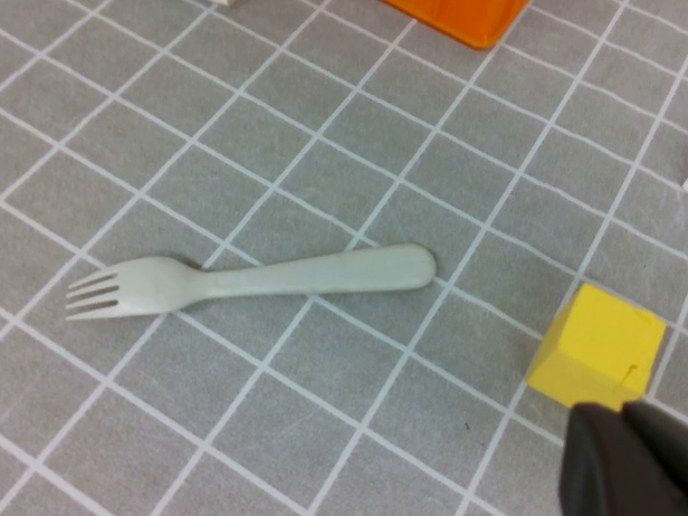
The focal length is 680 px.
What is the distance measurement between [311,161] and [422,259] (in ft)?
0.249

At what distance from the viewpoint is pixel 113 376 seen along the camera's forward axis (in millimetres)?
268

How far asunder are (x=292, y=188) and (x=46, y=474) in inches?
6.21

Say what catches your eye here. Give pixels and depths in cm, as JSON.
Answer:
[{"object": "yellow cube", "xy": [600, 346], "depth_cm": 25.5}]

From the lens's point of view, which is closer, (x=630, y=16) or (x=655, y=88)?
(x=655, y=88)

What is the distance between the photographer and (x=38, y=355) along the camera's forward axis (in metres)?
0.270

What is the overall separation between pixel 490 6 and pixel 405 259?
0.149 metres

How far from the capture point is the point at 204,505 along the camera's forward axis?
9.76 inches

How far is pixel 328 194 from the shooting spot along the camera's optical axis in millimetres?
321

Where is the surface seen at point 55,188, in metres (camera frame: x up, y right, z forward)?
(0.031, -0.130, 0.308)

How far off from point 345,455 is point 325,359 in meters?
0.040

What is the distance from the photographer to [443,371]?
282mm

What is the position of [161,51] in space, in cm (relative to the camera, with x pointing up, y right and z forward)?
(10.6, -9.4, 35.5)

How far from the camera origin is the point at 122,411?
26.2 centimetres

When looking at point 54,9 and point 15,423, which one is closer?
point 15,423

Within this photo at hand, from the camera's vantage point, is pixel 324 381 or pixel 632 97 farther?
pixel 632 97

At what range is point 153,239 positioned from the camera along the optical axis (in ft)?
0.985

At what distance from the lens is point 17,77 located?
339 mm
